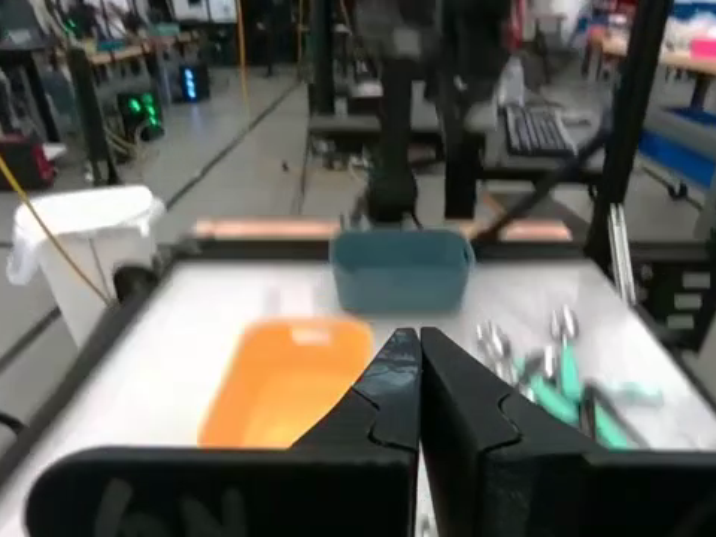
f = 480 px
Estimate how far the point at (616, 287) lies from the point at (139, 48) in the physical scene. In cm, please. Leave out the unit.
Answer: 458.2
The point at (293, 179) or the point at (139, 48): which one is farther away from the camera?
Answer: point at (139, 48)
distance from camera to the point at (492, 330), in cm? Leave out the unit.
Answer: 63.1
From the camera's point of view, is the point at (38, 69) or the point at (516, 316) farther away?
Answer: point at (38, 69)
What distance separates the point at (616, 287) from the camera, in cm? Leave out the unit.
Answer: 72.4
